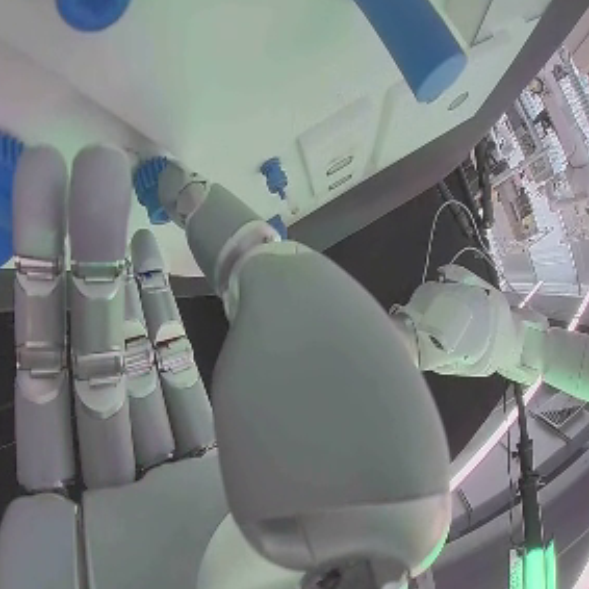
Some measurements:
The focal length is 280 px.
The distance between the camera and point <431, 190> comes out to seventy-four centimetres.
Straight-line distance, point <169, 71> to point <431, 190>: eighty-one centimetres.
Point <1, 373> and the blue cylinder located at <404, 17> sit about eighty-three centimetres from each other.
